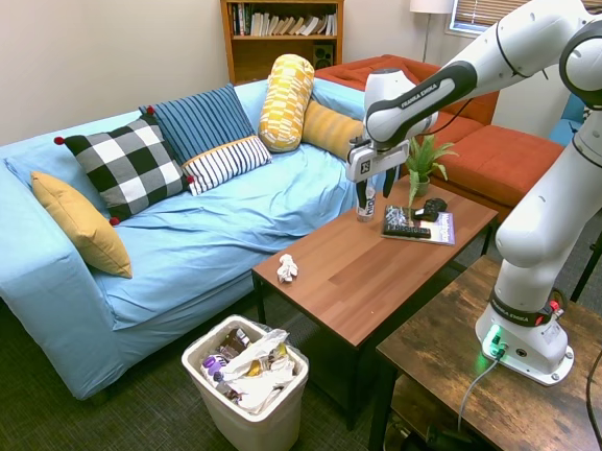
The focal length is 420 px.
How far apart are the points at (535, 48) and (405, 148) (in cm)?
45.6
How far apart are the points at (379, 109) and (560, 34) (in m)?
0.33
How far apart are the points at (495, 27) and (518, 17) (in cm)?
4.6
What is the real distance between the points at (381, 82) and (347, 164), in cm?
20.4
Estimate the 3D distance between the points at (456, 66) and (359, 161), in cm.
33.3
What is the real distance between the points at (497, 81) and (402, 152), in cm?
38.3
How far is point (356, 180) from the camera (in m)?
1.02
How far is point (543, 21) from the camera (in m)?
0.64
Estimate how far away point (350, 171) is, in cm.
101.1
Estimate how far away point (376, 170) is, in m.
1.05
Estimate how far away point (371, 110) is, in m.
0.86
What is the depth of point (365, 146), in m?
1.01
